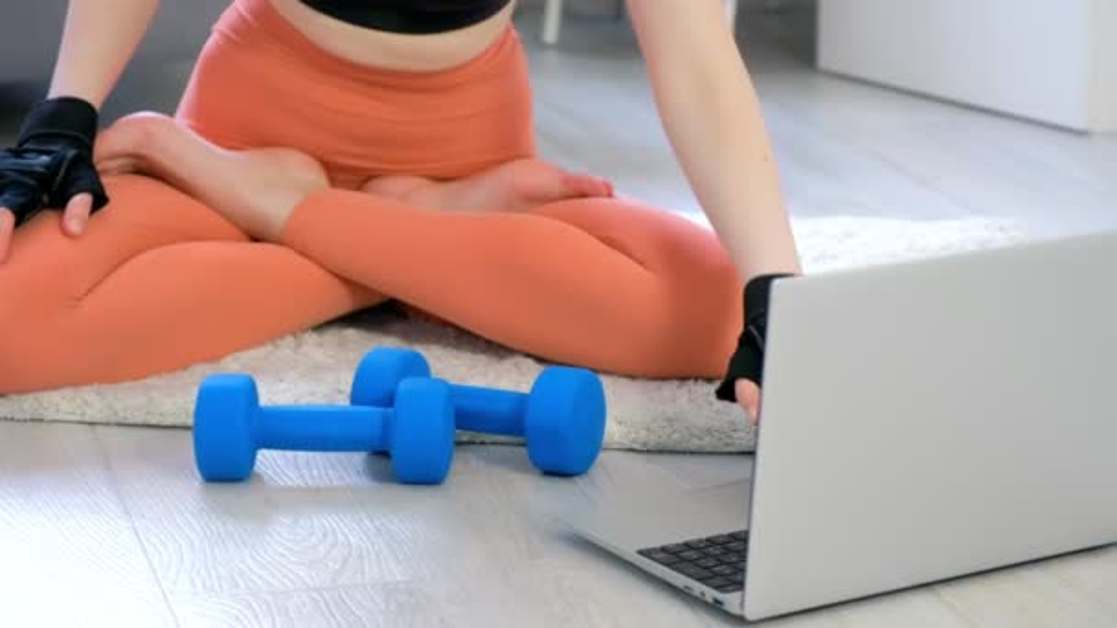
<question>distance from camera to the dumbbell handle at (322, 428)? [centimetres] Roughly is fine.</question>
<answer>The dumbbell handle at (322, 428) sits about 216 centimetres away.</answer>
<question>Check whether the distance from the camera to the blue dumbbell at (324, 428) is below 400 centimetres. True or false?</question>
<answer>true</answer>
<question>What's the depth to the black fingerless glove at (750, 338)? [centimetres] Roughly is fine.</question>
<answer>The camera is 209 centimetres from the black fingerless glove at (750, 338).</answer>
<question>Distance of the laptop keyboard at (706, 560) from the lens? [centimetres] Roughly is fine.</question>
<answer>Somewhere near 200 centimetres.</answer>
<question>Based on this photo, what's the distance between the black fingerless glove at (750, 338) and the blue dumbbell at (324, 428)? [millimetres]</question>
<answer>Around 318 millimetres, point to point.</answer>
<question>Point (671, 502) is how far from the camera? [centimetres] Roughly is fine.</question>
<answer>It's about 211 centimetres away.</answer>
